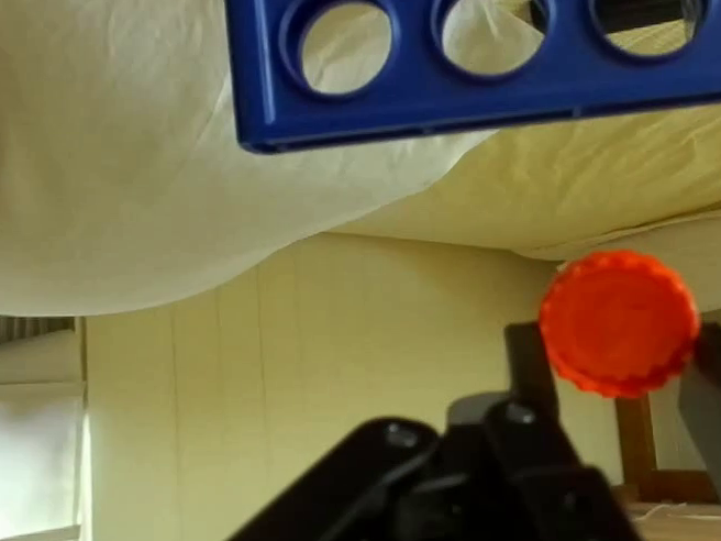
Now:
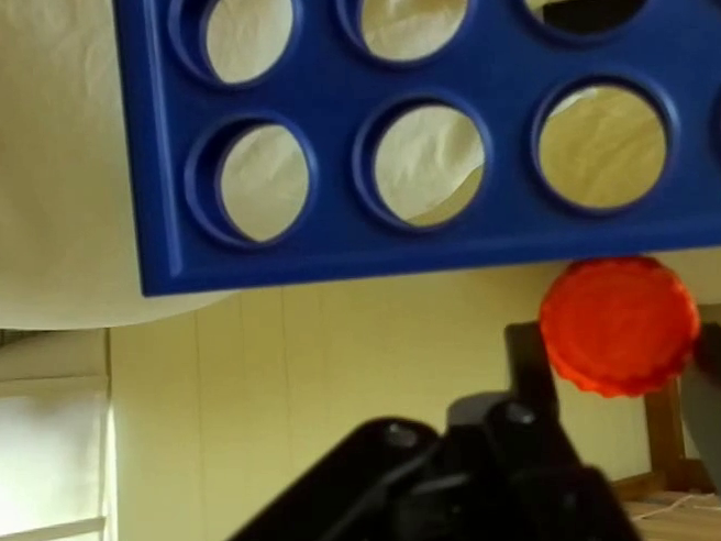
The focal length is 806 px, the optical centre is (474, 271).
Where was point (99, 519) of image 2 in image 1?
[74, 528]
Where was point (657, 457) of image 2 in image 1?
[629, 470]
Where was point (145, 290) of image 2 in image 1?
[240, 138]
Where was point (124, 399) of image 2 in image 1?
[101, 405]
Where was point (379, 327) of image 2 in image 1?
[356, 337]
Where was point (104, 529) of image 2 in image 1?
[79, 538]
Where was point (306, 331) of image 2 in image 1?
[283, 340]
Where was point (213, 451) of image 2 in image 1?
[190, 459]
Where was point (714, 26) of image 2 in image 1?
out of view
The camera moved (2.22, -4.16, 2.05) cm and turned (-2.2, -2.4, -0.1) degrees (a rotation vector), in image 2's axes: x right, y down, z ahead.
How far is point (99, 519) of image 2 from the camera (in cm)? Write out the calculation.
In image 1: (74, 528)
Lens distortion: small
Without the rotation = (74, 528) rotated by (2.2, 2.4, 0.1) degrees = (119, 489)
Shift in y = 489 − 519 = -30 px
Pixels from centre = 489 − 271 = 218 px
Depth = (focal length × move down − pixels from centre × move ahead) ÷ shift = (806 × (-4.16) − 218 × 2.05) ÷ (-30) = (-3352.96 − 446.9) ÷ (-30) = -3799.86 ÷ (-30) = 126.7 cm
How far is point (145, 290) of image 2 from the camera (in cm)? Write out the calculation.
In image 1: (240, 138)
Lens distortion: small
Without the rotation = (240, 138) rotated by (2.2, 2.4, 0.1) degrees = (275, 107)
Shift in y = 107 − 290 = -183 px
Pixels from centre = 107 − 271 = -164 px
Depth = (focal length × move down − pixels from centre × move ahead) ÷ shift = (806 × (-4.16) − (-164) × 2.05) ÷ (-183) = (-3352.96 − (-336.2)) ÷ (-183) = -3016.76 ÷ (-183) = 16.5 cm
